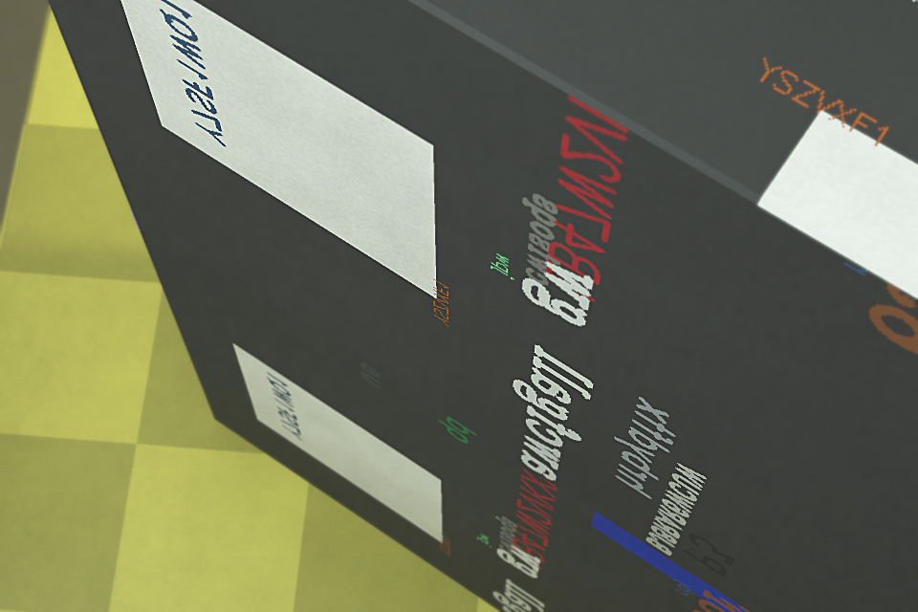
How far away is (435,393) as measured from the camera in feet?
1.066

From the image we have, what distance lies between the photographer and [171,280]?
14.81 inches

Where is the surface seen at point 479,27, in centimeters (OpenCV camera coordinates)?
(0.2, -3.4, 19.9)

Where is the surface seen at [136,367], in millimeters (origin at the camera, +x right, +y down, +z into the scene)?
(-93, 18, 479)

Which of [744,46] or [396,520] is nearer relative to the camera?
[744,46]

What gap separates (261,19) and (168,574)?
25.5 cm

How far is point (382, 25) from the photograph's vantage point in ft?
0.694

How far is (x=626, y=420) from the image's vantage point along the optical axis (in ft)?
0.896

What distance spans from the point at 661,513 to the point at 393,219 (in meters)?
0.080

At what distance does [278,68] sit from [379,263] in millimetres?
51

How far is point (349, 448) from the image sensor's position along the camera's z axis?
0.404 m

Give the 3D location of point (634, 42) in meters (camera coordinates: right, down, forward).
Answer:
(0.021, -0.032, 0.199)

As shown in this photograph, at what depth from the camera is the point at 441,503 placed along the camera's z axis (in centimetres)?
39.3

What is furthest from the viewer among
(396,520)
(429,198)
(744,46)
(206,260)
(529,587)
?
(396,520)

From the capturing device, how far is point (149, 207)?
0.340 meters

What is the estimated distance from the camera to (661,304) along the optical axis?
229 mm

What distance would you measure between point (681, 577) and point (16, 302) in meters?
0.243

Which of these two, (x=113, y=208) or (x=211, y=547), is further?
(x=113, y=208)

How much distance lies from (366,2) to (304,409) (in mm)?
202

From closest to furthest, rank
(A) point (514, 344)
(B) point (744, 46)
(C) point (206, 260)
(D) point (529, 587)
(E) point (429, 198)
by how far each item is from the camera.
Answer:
(B) point (744, 46) → (E) point (429, 198) → (A) point (514, 344) → (C) point (206, 260) → (D) point (529, 587)

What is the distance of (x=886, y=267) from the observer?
187 mm

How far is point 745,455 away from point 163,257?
6.24 inches

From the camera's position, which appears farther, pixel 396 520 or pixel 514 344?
pixel 396 520
